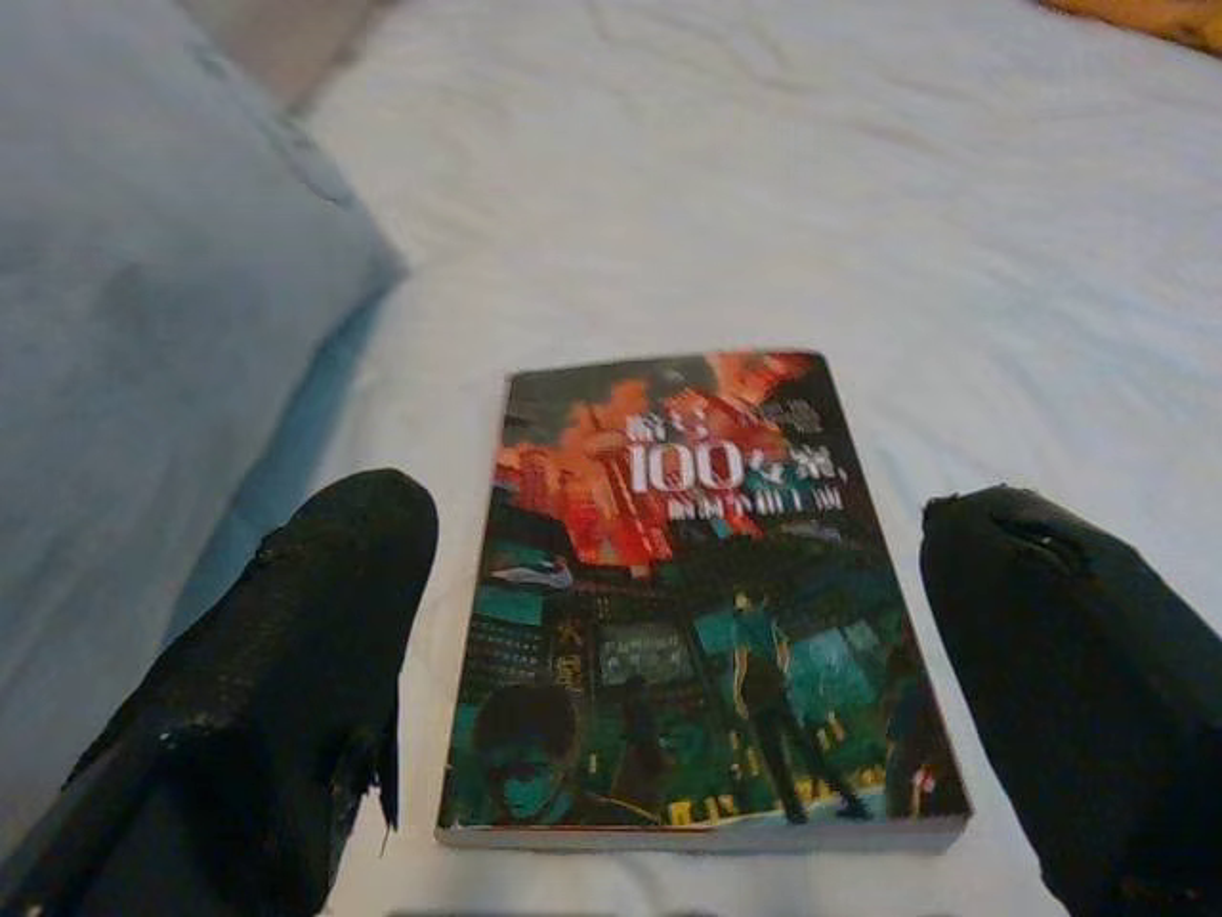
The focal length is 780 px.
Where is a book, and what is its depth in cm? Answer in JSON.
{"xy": [694, 669], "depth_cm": 25.4}
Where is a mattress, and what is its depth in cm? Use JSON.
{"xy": [961, 199], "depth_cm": 50.8}
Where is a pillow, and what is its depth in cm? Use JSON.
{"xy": [188, 247], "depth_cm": 24.2}
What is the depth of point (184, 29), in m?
0.31
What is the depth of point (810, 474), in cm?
30.9
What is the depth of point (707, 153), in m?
0.56
